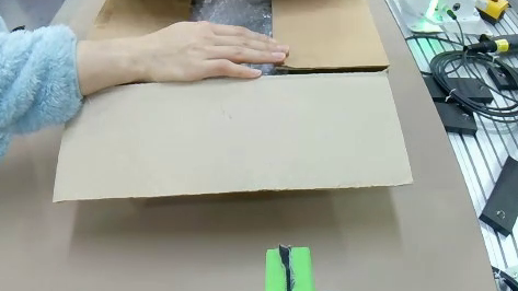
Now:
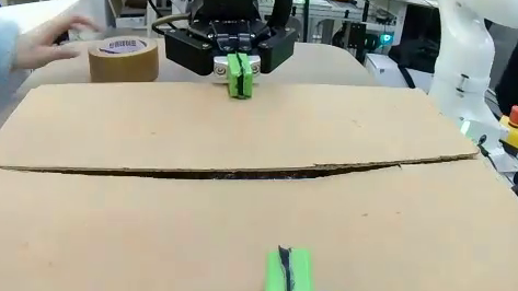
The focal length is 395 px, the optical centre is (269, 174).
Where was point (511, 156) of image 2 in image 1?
[488, 24]
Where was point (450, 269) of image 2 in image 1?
[306, 47]
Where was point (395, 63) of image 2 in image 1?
out of view
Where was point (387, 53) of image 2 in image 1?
out of view
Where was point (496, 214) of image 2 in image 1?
[350, 29]
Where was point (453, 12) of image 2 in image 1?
out of view
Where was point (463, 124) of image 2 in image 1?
out of view
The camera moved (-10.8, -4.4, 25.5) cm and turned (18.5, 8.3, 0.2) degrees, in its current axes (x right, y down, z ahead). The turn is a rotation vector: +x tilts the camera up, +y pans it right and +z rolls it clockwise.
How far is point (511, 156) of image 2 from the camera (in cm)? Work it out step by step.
In image 1: (488, 24)
Lens distortion: too large to triangulate
Estimated depth ≈ 77.7 cm
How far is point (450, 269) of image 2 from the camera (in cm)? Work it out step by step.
In image 1: (306, 47)
Lens distortion: too large to triangulate
Estimated depth ≈ 17.1 cm
